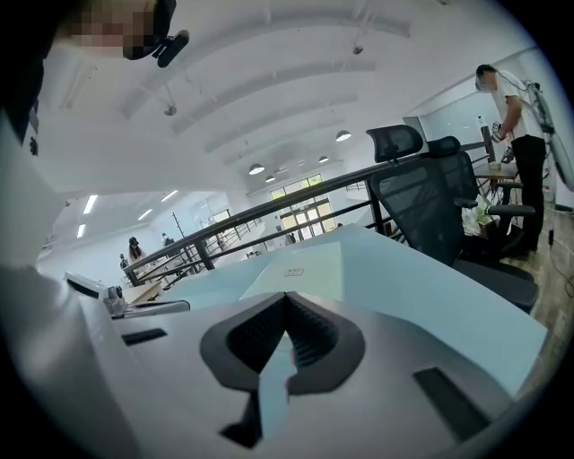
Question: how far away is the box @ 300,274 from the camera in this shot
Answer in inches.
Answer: 13.2

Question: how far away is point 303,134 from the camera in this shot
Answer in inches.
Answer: 196.4

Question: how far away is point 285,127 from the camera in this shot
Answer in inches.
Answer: 170.9

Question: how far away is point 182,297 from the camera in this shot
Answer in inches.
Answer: 21.1

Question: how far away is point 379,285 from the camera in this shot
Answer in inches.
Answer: 10.4

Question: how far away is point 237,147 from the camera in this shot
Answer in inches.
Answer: 177.0

